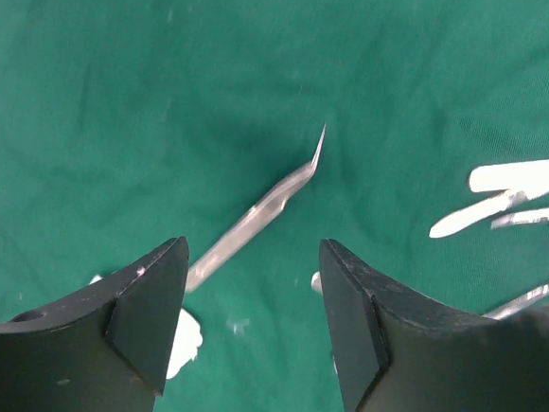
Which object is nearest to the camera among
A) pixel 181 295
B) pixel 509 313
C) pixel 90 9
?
pixel 181 295

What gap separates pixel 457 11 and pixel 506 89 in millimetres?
38

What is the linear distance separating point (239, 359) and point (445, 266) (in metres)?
0.131

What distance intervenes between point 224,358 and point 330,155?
143 millimetres

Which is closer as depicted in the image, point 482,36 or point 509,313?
point 482,36

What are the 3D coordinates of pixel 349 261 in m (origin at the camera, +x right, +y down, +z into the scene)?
(0.023, 0.017, 0.114)

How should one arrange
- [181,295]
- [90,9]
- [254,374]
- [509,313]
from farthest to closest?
1. [254,374]
2. [509,313]
3. [90,9]
4. [181,295]

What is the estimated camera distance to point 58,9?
0.162m

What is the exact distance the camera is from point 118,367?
0.267ft

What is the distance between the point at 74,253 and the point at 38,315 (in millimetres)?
155

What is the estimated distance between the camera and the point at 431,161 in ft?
0.551

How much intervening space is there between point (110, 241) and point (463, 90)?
7.54 inches

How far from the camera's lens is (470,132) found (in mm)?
161

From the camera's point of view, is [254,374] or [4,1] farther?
[254,374]

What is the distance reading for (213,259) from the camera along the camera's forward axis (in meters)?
0.202

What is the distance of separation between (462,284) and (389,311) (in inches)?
5.35

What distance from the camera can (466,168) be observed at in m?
0.167

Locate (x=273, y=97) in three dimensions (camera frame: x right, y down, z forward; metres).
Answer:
(-0.001, -0.049, 0.166)

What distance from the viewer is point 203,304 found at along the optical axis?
0.215 meters

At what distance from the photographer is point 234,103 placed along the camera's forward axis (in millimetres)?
169

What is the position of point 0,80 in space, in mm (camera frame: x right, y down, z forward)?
(-135, -62, 177)

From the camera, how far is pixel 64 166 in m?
0.191

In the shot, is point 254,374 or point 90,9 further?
point 254,374
